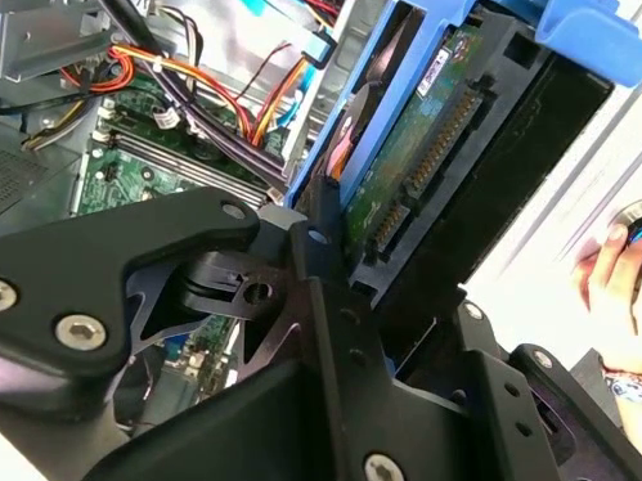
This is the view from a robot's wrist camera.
From the camera, how far is the point at column 362, row 374, in mm? No need to be exact. Leave out the unit.
79

Please identify which of the point at column 384, row 299 and the point at column 41, row 18 is nearest the camera.
point at column 384, row 299

Say how much deeper the point at column 390, row 250 sits than the point at column 157, row 268. In mm, please. No need to be exact. Leave out the unit.
21

What distance is the point at column 119, row 314 from the camera at, in mm? No need to be exact. Leave out the unit.
73

depth of the point at column 35, row 418
In mm, please. No need to be exact. Leave out the unit.
65

